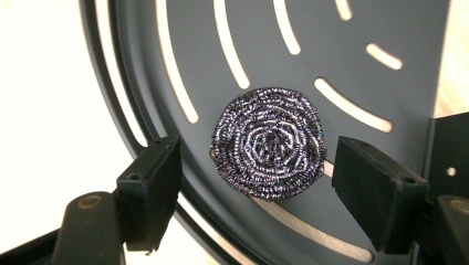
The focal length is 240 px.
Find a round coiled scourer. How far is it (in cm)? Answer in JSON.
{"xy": [268, 148], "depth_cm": 11.8}
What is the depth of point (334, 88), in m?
0.156
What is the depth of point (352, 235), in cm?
14.9
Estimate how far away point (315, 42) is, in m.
0.159
